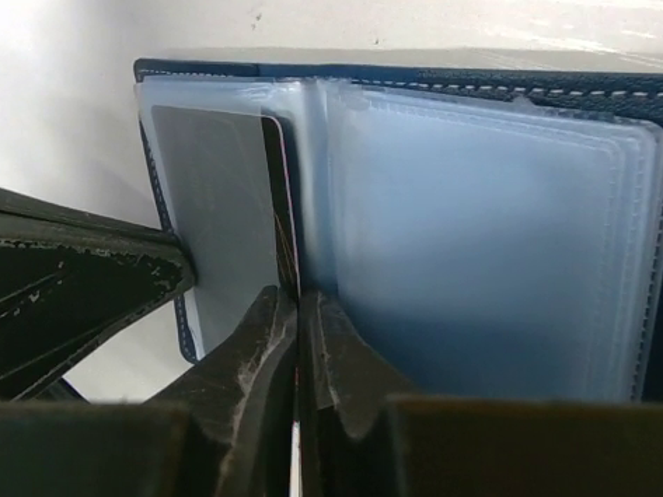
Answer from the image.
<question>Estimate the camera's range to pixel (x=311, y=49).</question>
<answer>About 13.7 centimetres.</answer>
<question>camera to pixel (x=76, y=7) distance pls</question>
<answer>About 19.5 centimetres.</answer>
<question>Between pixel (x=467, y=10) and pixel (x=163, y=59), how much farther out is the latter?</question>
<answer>About 6.2 centimetres.</answer>
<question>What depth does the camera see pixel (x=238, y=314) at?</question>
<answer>About 17.4 centimetres.</answer>
